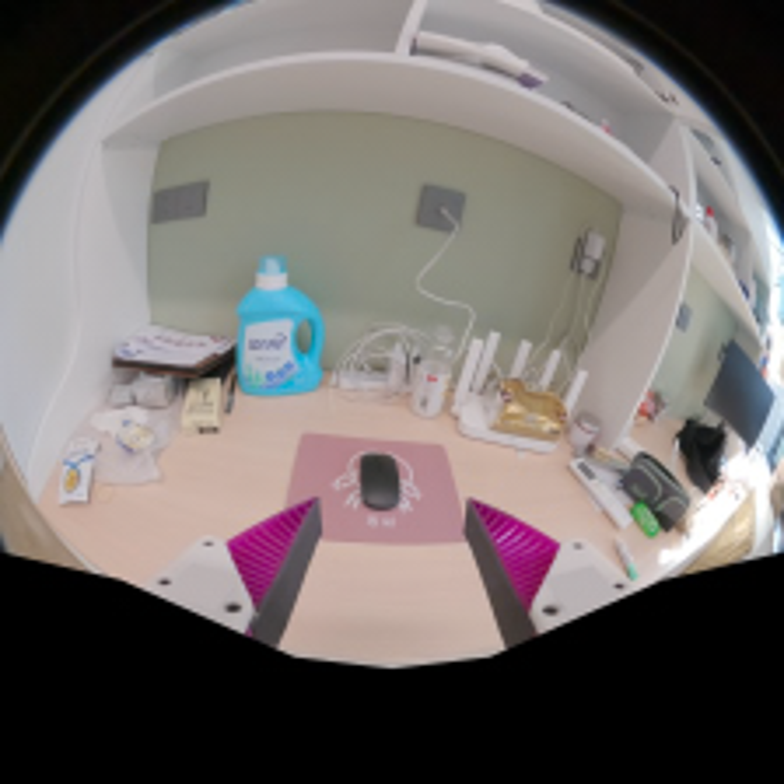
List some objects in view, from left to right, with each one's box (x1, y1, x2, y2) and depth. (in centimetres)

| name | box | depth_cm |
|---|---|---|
| blue detergent bottle | [238, 256, 326, 396] | 51.2 |
| pink mouse pad | [287, 434, 466, 546] | 47.8 |
| white power strip | [332, 371, 388, 392] | 66.5 |
| black computer mouse | [360, 455, 399, 511] | 45.2 |
| clear plastic bottle | [410, 326, 455, 416] | 57.4 |
| white wifi router | [452, 332, 588, 455] | 64.3 |
| gold bag | [490, 378, 567, 441] | 56.5 |

